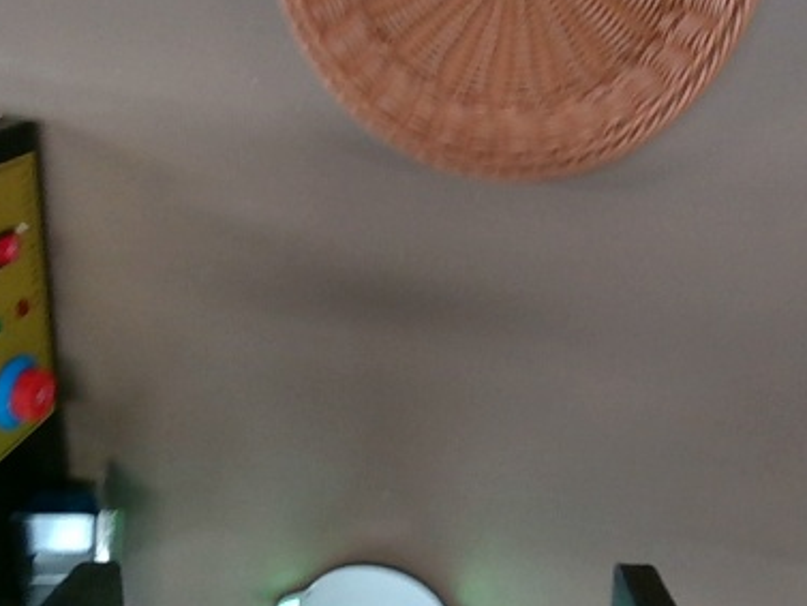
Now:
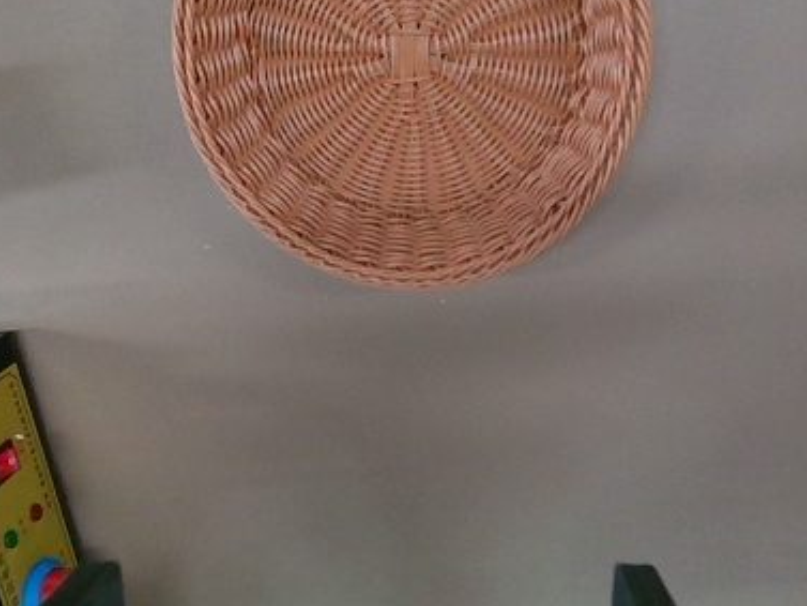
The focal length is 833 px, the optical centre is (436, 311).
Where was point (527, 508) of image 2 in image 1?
[506, 419]
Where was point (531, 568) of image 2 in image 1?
[494, 477]
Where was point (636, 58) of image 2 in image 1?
out of view
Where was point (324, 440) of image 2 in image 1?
[324, 305]
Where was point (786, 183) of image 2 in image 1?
out of view
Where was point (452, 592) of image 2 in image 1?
[412, 482]
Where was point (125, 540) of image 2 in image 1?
[103, 356]
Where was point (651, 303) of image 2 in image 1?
[683, 247]
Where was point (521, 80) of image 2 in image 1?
out of view
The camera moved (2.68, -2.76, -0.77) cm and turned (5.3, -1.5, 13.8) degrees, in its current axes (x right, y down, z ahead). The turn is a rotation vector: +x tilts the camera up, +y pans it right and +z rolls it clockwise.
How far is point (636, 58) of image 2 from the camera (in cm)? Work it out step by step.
Same point in image 1: out of view, so can't triangulate
Depth ~ 49.3 cm
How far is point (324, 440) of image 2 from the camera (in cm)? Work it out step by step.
Same point in image 1: (324, 305)
Lens distortion: small
Without the rotation = (324, 305) rotated by (-5.3, 1.5, -13.8) degrees = (356, 406)
Disparity in y = 406 - 440 = -34 px
Pixels from centre = 406 - 311 = 95 px
Depth = (focal length * move down - pixels from centre * move ahead) / disparity = (833 * (-2.76) - 95 * (-0.77)) / (-34) = (-2299.08 - (-73.15)) / (-34) = -2225.93 / (-34) = 65.5 cm
